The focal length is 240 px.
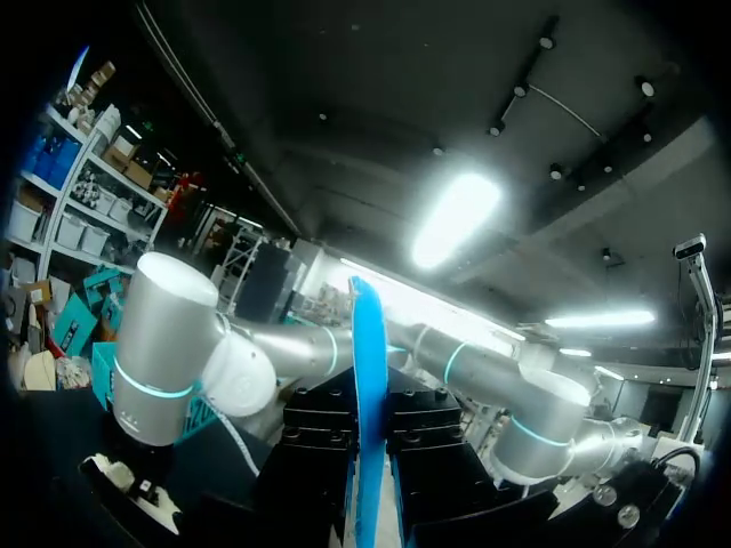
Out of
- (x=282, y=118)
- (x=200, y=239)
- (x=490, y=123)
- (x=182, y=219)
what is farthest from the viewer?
(x=200, y=239)

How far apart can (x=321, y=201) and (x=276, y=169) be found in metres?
1.41

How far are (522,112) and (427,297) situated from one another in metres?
4.75

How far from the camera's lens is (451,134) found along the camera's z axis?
6.650 ft

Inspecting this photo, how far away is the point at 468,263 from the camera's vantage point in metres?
4.20

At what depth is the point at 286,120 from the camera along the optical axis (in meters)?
2.71

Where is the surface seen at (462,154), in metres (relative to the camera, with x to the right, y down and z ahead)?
(0.954, -1.366, 2.212)

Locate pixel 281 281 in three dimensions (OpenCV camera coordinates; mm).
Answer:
(-692, -4, 1740)

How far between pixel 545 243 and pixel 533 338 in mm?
4286

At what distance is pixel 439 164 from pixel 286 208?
341.2 cm

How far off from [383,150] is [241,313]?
244.4 cm

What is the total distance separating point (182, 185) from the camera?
1.76m

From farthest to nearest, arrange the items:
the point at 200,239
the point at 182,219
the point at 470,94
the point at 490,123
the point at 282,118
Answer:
the point at 200,239, the point at 282,118, the point at 182,219, the point at 490,123, the point at 470,94

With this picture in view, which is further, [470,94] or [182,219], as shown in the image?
[182,219]

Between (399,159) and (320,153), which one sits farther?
(320,153)

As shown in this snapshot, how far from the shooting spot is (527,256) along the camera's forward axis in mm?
2977

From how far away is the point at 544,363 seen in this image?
517.9cm

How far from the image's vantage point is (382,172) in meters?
3.05

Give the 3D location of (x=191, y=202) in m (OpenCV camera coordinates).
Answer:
(-2.126, -0.928, 2.122)

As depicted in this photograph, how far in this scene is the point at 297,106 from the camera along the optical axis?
7.936ft

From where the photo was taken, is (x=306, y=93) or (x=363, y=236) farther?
(x=363, y=236)

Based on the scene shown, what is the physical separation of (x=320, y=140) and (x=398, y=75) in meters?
1.66

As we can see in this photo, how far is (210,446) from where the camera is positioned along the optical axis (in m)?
0.44
